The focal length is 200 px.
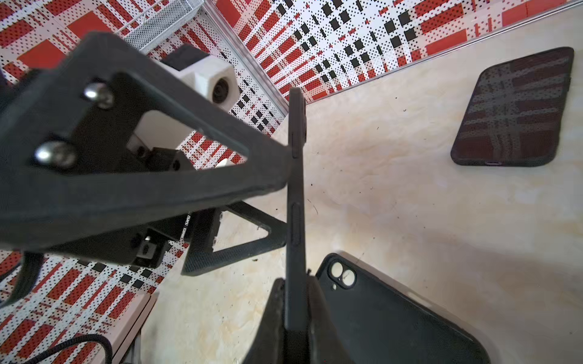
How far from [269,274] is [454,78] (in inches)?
15.52

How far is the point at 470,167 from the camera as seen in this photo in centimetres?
21.3

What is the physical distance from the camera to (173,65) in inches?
5.37

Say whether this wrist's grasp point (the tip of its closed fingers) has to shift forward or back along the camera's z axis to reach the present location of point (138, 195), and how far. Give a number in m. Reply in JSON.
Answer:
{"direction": "back", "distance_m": 0.038}

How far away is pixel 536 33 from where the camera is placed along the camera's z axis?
26.4 cm

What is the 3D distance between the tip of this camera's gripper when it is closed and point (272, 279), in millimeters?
222

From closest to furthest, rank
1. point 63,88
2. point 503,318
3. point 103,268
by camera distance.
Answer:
point 63,88, point 503,318, point 103,268

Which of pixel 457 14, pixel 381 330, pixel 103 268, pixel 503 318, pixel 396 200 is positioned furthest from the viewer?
pixel 103 268

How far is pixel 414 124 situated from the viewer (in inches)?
11.88

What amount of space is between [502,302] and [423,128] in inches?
8.22

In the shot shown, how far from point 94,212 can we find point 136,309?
0.588 metres

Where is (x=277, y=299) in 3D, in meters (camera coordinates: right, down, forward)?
(-0.007, 0.043, 0.077)

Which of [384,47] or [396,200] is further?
[384,47]

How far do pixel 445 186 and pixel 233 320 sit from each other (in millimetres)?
320

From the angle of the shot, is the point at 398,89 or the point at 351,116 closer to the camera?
the point at 398,89

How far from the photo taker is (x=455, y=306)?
6.14 inches

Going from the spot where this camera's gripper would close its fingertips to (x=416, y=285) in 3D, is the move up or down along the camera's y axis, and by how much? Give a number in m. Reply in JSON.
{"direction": "down", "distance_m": 0.039}

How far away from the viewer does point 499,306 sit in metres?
0.142

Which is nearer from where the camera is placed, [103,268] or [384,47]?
[384,47]

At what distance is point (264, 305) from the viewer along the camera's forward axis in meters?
0.277

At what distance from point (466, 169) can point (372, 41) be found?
39.8 centimetres

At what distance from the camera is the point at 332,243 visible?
0.873 feet

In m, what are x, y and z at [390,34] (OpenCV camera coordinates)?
(0.212, -0.297, 0.452)

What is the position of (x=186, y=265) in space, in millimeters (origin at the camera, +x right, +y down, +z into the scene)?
(-80, 61, 151)

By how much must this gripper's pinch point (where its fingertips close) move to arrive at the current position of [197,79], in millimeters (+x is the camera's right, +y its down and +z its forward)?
(-65, -113, 43)

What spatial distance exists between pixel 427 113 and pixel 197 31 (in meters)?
0.683

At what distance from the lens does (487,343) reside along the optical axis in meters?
0.135
